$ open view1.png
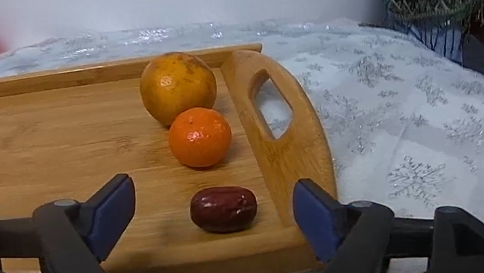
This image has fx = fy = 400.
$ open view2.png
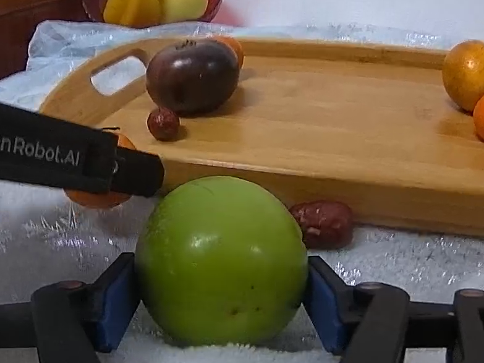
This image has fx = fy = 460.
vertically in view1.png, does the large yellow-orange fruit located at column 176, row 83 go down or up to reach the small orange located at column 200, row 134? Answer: down
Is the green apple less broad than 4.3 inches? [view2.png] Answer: Yep
